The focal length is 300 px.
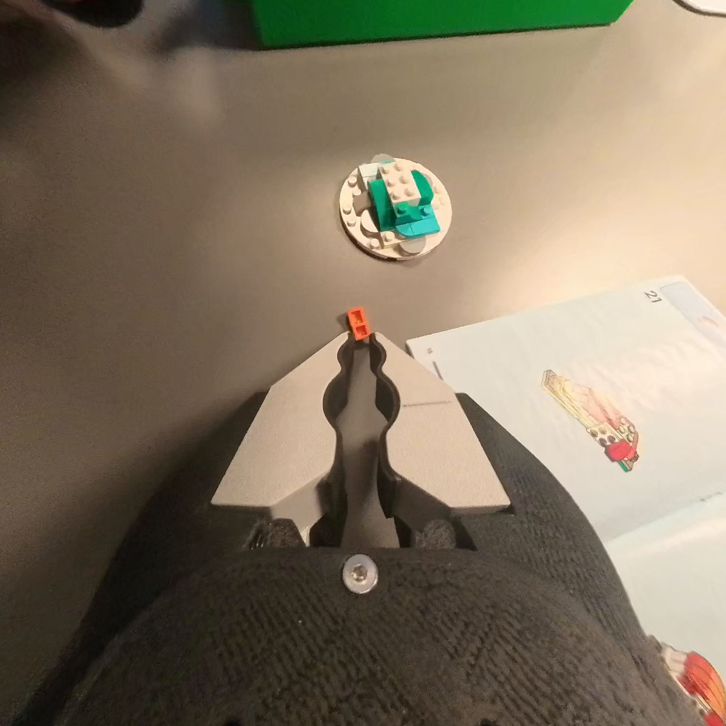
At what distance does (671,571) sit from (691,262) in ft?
0.591

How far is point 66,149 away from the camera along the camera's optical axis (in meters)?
0.160

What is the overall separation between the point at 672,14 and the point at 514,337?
32.0 centimetres

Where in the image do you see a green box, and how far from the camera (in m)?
[432, 19], 0.192 m

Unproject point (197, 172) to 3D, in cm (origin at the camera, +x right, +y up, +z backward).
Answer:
(-9.0, 10.4, -16.6)

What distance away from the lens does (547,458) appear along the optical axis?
138 mm

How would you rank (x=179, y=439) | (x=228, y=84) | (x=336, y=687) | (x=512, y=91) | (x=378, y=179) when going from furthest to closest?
(x=512, y=91) → (x=228, y=84) → (x=378, y=179) → (x=179, y=439) → (x=336, y=687)

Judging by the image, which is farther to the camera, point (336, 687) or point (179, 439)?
point (179, 439)

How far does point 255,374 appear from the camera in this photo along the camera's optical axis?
0.485ft

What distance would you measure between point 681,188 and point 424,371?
0.247 metres

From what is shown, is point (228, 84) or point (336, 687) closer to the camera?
point (336, 687)

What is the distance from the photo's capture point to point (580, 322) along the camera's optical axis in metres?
0.167

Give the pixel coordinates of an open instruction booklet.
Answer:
[570, 392]

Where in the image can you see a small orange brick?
(359, 327)

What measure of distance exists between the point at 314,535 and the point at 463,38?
32.3cm

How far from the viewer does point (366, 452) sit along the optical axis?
0.146 metres

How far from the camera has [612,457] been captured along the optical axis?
0.139 meters

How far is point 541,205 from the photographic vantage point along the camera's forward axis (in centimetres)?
18.8

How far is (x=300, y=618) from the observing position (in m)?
0.045

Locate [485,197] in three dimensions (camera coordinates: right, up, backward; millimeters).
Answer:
(74, 100, -185)
